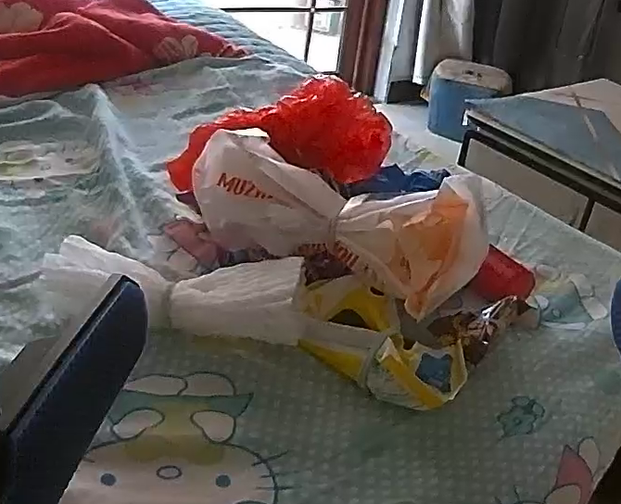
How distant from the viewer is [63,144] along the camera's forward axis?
1.477ft

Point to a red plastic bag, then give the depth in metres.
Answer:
[323,119], 0.346 metres

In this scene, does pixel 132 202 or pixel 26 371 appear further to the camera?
pixel 132 202

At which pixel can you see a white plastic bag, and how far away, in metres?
[272,193], 0.311 metres

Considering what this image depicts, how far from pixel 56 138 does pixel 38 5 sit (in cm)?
29.8

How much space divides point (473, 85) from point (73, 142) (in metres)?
1.710

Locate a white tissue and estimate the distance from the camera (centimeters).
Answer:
(225, 299), 27.3 centimeters

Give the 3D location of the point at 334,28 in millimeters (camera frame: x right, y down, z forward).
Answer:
(88, -904, 2191)

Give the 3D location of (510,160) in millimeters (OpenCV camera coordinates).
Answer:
(383, -168, 1040)

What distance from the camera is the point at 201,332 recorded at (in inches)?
11.16

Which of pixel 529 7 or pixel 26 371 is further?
pixel 529 7

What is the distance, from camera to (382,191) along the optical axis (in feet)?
1.243

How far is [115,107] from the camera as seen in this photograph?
532 millimetres

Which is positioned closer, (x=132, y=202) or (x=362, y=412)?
(x=362, y=412)

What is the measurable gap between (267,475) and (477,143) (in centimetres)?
97.2

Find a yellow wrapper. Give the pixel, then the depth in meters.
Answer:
(406,355), 0.264 meters

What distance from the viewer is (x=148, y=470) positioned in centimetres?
22.8

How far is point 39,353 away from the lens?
84mm

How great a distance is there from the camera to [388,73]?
2.242 m

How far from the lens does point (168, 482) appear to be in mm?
225

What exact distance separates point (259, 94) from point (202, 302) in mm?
371
